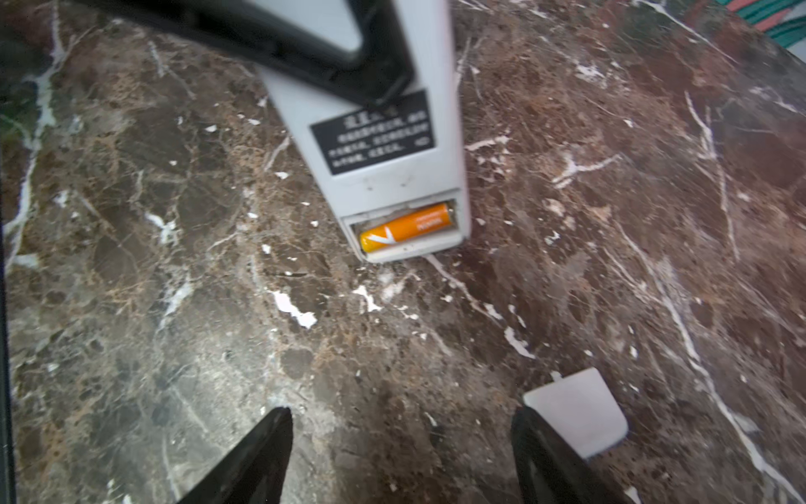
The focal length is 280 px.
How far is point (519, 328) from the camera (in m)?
0.173
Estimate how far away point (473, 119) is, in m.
0.237
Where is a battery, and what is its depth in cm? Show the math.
Pixel: (429, 219)
Edges: (360, 242), (451, 212)
Span in pixels = √((451 − 360)² + (242 − 212)²) = 96 px
Real span ≈ 4.2 cm
Distance from the camera = focal length × real span / span in pixels = 280 × 4.2 / 96 = 12.2 cm
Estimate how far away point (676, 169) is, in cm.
23.2
